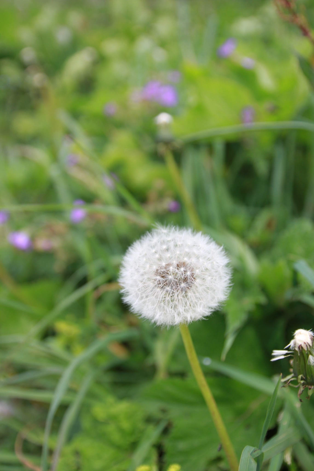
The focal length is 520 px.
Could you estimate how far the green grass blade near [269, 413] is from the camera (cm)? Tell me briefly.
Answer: 19.5 cm, roughly.
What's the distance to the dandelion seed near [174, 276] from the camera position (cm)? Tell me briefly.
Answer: Looks like 20.7 cm.
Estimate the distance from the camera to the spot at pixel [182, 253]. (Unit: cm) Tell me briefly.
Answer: It's roughly 21.0 cm from the lens.
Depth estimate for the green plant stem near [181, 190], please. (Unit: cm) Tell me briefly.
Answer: Approximately 32.6 cm.
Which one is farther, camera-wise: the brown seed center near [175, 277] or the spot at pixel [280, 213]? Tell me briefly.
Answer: The spot at pixel [280, 213] sits farther back.
